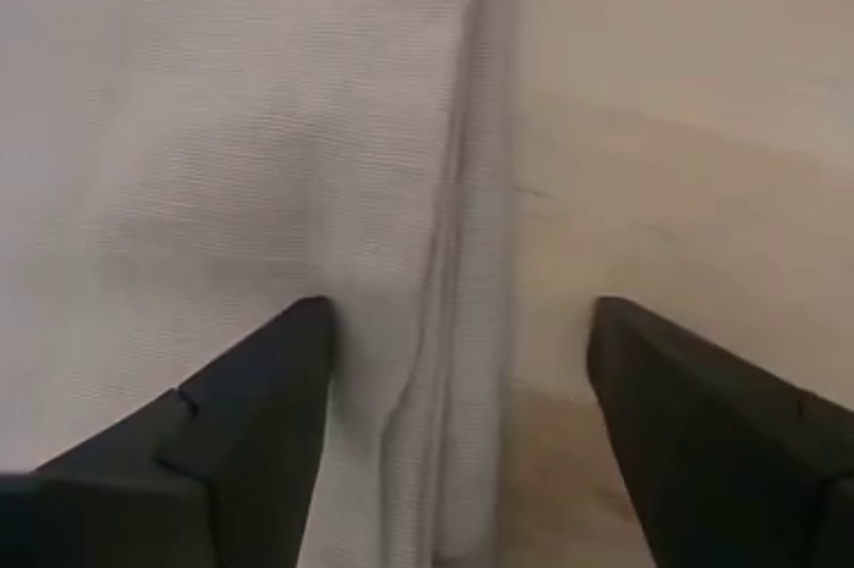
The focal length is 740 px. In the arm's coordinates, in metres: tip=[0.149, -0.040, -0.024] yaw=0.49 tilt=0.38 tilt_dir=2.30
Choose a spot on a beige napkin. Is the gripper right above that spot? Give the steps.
Beige napkin: pixel (136, 48)
Spot straight below the gripper: (465, 322)
Gap right in the image: about -0.051 m
Gap up in the image: about 0.042 m
Image right, in the arm's axes = (cos(yaw), sin(yaw)) = (cos(0.49), sin(0.49)) = (0.882, 0.471)
Image up, in the arm's axes = (-sin(yaw), cos(yaw)) = (-0.471, 0.882)
Move = gap right * image right + gap up * image up = -0.051 * (0.882, 0.471) + 0.042 * (-0.471, 0.882) = (-0.065, 0.013) m
Target = tip + move = (0.149, -0.040) + (-0.065, 0.013) = (0.084, -0.027) m
Length of the move = sqrt((-0.065)^2 + 0.013^2) = 0.066 m
Lined up (within 0.02 m)? 0.066 >= 0.02, so no
